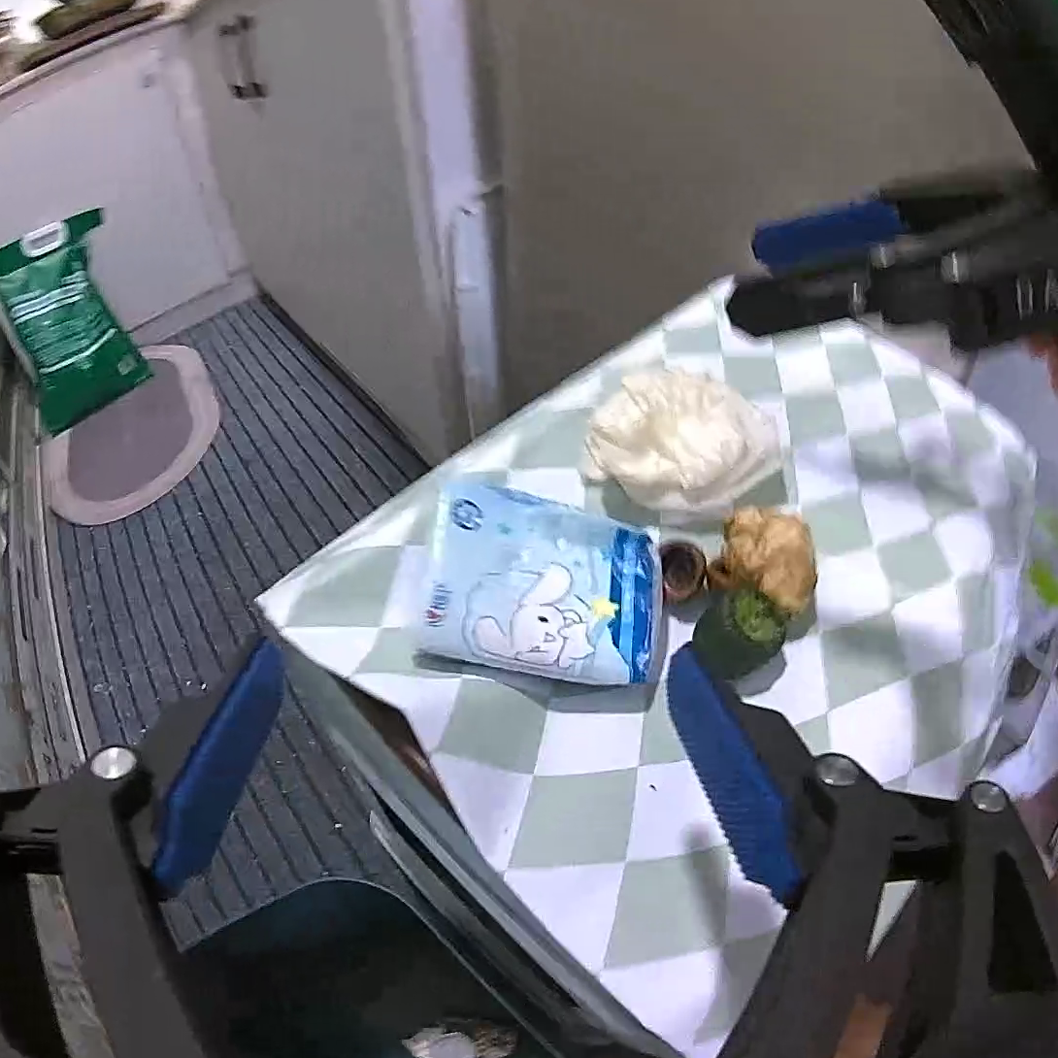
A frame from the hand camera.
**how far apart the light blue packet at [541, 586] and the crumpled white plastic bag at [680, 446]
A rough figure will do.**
80mm

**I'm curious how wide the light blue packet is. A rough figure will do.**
74mm

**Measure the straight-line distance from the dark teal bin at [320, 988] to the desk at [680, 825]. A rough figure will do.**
409mm

